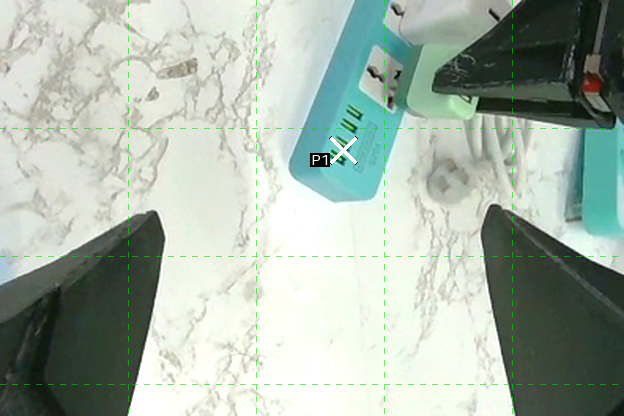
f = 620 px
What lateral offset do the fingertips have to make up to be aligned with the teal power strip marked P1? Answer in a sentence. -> Measured left/right from the fingertips, the teal power strip marked P1 sits 1.1 centimeters right.
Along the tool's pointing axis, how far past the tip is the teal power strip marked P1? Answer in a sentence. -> Depth-wise, along the approach, the teal power strip marked P1 lies in front of the fingers by 15.7 centimeters.
